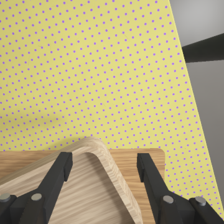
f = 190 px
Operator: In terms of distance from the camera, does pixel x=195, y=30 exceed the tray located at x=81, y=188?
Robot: Yes.
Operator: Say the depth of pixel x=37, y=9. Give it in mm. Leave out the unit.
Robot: 229
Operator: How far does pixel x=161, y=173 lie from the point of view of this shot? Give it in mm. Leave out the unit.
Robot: 275
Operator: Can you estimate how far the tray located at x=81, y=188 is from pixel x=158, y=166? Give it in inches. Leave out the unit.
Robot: 4.7
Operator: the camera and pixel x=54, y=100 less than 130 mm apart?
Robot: No.
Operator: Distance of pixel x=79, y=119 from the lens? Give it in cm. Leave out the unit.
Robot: 25.9
